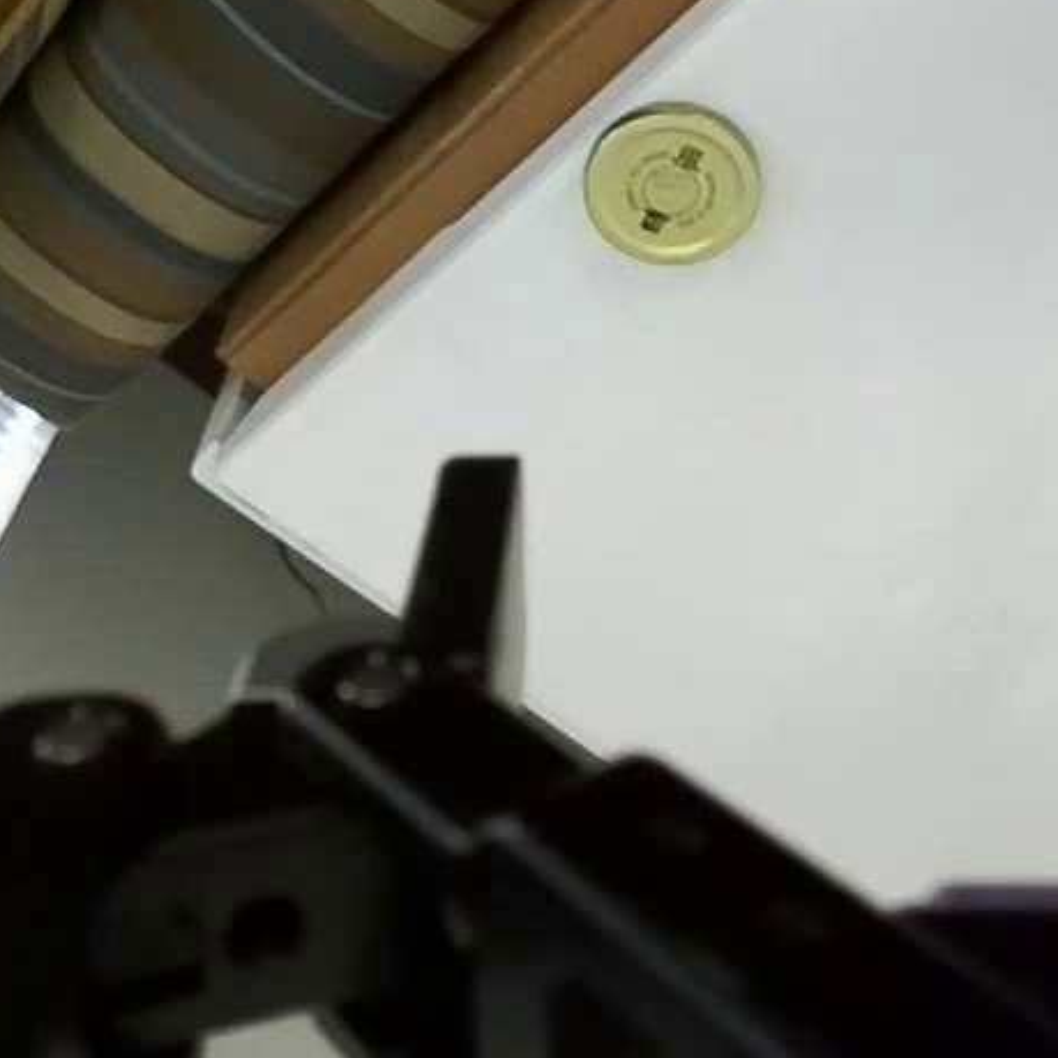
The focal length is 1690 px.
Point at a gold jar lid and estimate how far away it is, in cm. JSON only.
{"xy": [669, 178], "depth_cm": 64.1}
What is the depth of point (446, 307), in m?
0.687
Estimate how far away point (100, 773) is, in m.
0.102
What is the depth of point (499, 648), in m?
0.126
